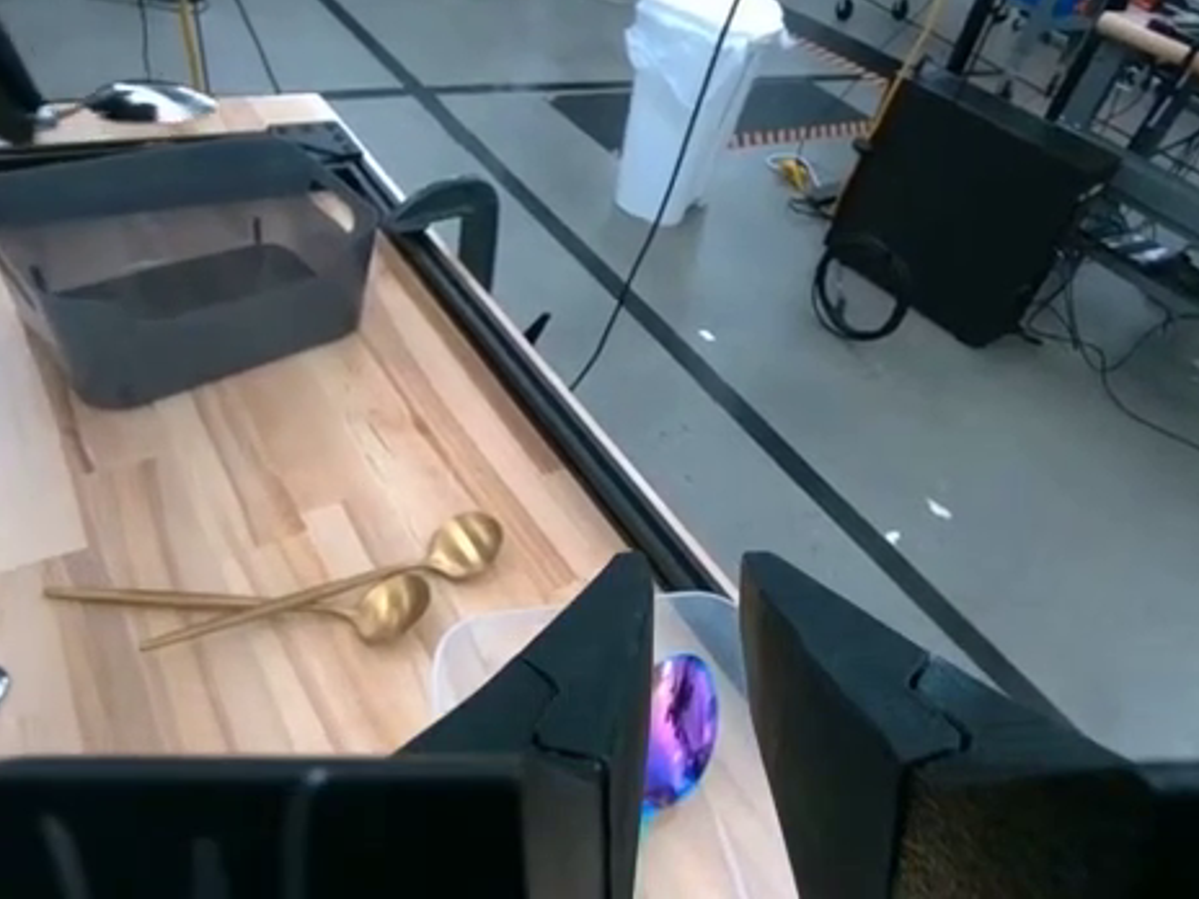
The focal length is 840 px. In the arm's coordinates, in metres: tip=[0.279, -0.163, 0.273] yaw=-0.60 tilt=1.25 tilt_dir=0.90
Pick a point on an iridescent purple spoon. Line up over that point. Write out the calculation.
Iridescent purple spoon: pixel (680, 680)
Spot straight below the gripper: below the image
Gap right in the image ≈ 0.063 m
Gap up in the image ≈ 0.147 m
Image right, in the arm's axes = (cos(yaw), sin(yaw)) = (cos(-0.60), sin(-0.60)) = (0.825, -0.565)
Image up, in the arm's axes = (-sin(yaw), cos(yaw)) = (0.565, 0.825)
Move = gap right · image right + gap up · image up = 0.063 · (0.825, -0.565) + 0.147 · (0.565, 0.825) = (0.135, 0.086) m
New position = tip + move = (0.279, -0.163) + (0.135, 0.086) = (0.414, -0.077) m
Length of the move = √(0.135² + 0.086²) = 0.160 m
Lined up to begin with (within 0.02 m)? 0.160 ≥ 0.02, so no
